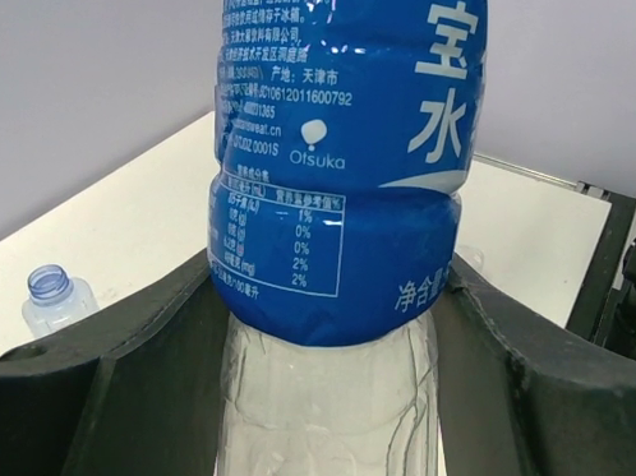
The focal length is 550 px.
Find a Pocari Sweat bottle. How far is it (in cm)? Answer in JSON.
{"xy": [350, 63], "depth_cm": 9.0}
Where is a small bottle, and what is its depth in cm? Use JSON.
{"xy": [60, 303], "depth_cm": 46.1}
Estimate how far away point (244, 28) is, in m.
0.099
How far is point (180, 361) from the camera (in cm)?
9.3
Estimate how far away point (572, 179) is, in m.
0.905
